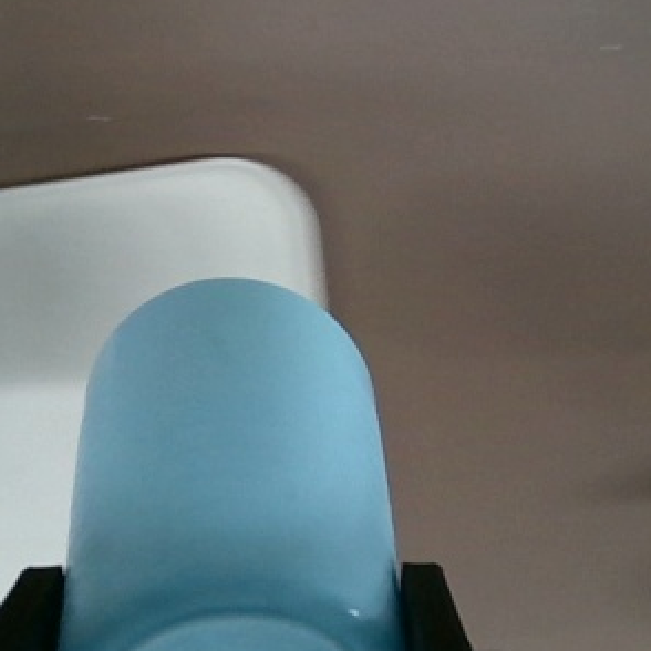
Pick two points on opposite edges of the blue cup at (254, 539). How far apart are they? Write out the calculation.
Physical span: about 5.6 cm
Edge pixels: (69, 539), (393, 539)
Span in pixels = 393 - 69 = 324 px
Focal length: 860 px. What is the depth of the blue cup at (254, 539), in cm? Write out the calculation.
Depth = focal length * physical span / span in pixels = 860 * 5.6 / 324 = 14.9 cm
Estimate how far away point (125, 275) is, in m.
0.35
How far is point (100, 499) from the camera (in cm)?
14.9
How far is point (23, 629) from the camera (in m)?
0.13
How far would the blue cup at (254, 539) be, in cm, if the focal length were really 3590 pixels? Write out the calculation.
Depth = focal length * physical span / span in pixels = 3590 * 5.6 / 324 = 62.0 cm
